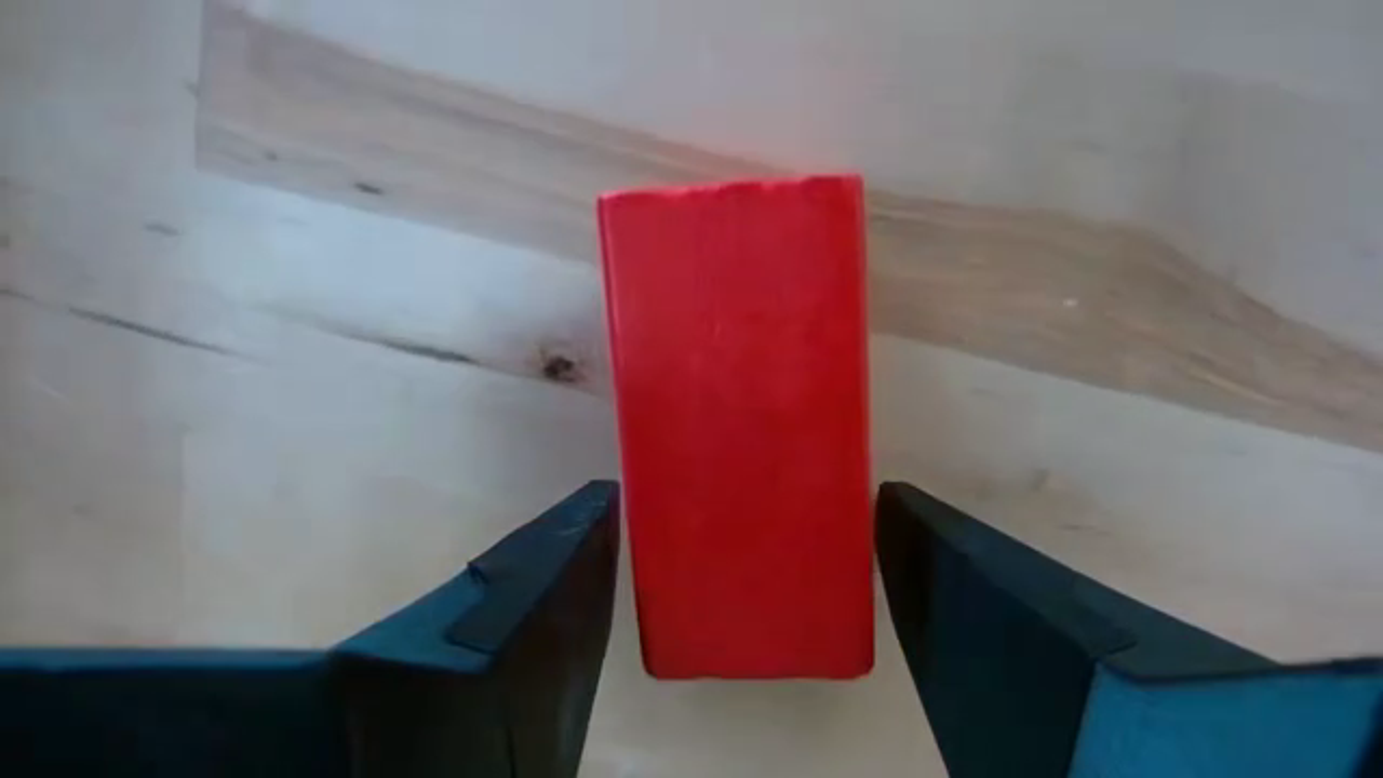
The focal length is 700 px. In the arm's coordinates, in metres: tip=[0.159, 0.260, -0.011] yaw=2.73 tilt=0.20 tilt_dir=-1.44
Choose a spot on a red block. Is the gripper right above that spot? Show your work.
Red block: at (740, 422)
Going straight down, the gripper lands at: (760, 517)
Gap right in the image ≈ -0.002 m
Gap up in the image ≈ 0.021 m
Image right, in the arm's axes = (cos(yaw), sin(yaw)) = (cos(2.73), sin(2.73)) = (-0.916, 0.400)
Image up, in the arm's axes = (-sin(yaw), cos(yaw)) = (-0.400, -0.916)
Move = gap right × image right + gap up × image up = -0.002 × (-0.916, 0.400) + 0.021 × (-0.400, -0.916) = (-0.007, -0.020) m
Target = tip + move = (0.159, 0.260) + (-0.007, -0.020) = (0.152, 0.240) m
Distance to move = √((-0.007)² + (-0.020)²) = 0.021 m
Lined up (within 0.02 m)? 0.021 ≥ 0.02, so no
